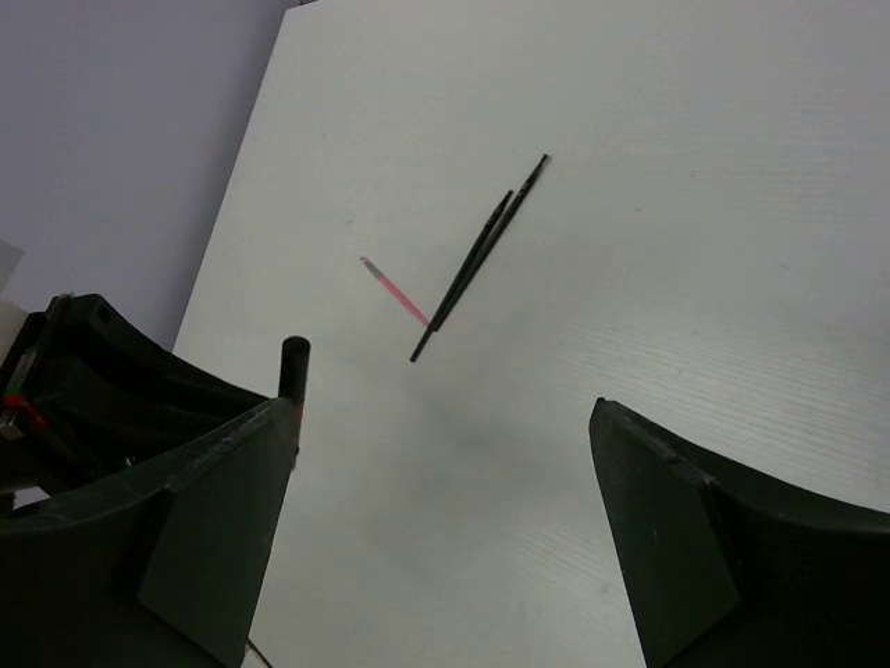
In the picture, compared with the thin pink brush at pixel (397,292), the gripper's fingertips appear lower.
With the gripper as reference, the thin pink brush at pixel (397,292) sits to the left.
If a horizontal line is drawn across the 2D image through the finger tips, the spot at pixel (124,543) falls below it.
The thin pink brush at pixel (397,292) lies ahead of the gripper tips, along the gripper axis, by 26.6 centimeters.
